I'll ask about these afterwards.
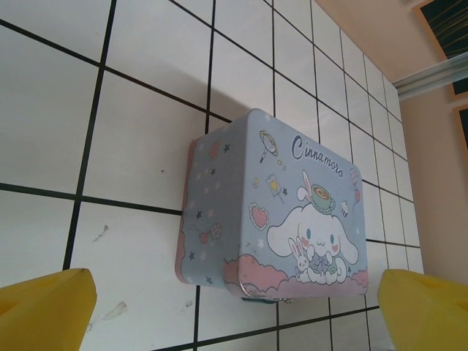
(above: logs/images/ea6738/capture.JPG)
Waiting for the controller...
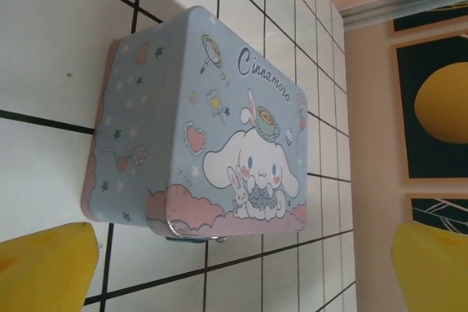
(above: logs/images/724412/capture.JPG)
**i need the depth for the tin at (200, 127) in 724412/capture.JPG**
approximately 17.6 centimeters

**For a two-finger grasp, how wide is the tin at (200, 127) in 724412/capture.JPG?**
approximately 12.8 centimeters

